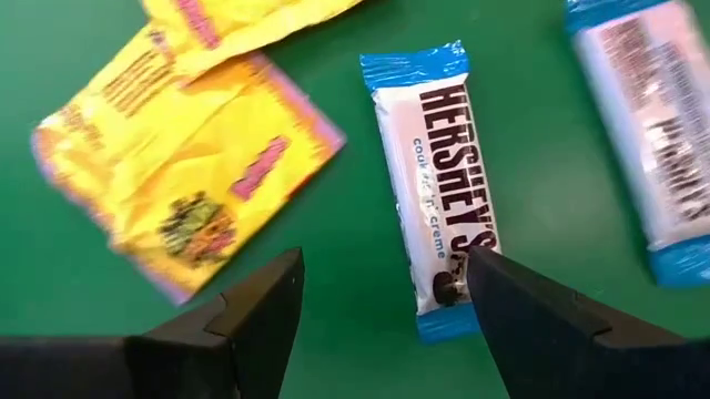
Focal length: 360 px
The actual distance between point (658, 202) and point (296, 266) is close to 11 cm.
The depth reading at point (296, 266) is 9 cm.
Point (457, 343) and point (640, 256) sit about 6 cm from each other.
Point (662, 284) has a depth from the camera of 11 cm.
